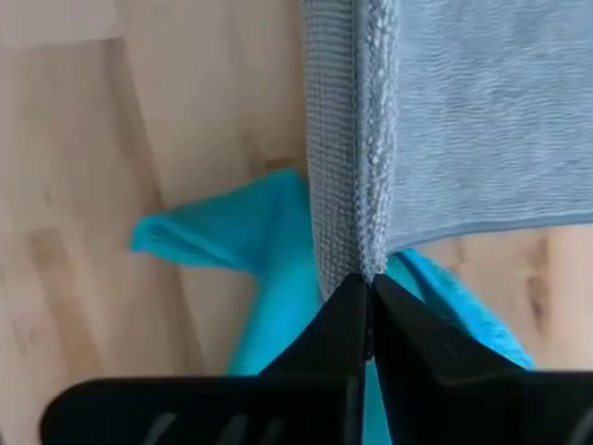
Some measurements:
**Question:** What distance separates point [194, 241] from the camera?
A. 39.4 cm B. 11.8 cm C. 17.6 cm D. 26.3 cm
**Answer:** C

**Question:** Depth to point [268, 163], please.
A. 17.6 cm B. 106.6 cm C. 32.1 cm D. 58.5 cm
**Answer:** A

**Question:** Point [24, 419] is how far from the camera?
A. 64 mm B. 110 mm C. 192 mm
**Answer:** C

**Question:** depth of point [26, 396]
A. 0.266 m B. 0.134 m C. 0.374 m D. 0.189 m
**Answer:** D

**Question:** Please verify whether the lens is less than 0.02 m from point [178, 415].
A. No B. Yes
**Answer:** A

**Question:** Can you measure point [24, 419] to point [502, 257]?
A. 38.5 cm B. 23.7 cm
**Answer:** B

